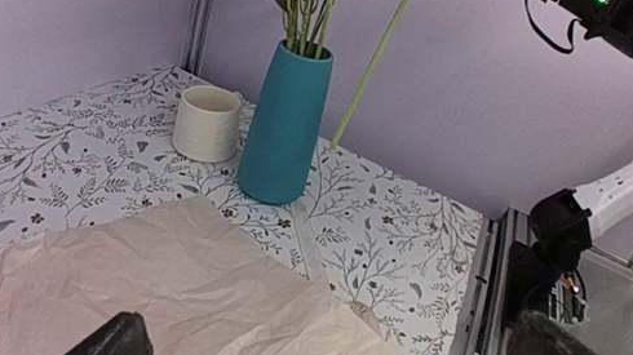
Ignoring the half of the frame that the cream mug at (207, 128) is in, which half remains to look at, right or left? right
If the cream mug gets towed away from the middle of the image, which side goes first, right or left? left
